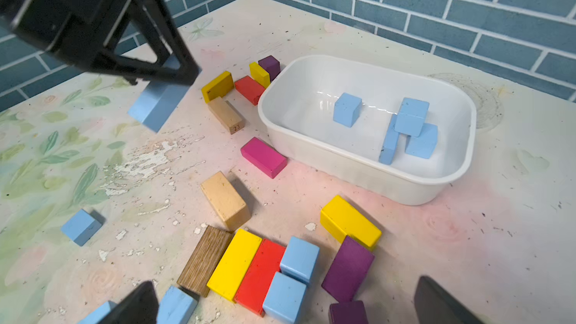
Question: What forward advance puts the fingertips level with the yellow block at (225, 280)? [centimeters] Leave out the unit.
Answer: 10.6

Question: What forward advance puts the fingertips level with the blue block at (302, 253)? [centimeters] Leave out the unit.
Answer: 11.6

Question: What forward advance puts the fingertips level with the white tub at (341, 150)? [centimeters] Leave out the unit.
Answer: 18.5

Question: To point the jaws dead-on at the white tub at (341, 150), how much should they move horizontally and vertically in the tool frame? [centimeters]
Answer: 6.4 to the right, 4.6 down

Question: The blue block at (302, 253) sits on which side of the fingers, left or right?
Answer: right

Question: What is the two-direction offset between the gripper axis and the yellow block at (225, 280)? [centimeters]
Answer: 5.4 to the left, 13.8 down

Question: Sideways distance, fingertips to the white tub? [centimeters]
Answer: 6.4 to the right

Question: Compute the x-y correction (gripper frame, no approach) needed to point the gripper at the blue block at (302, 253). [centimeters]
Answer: 2.1 to the right, 11.3 down

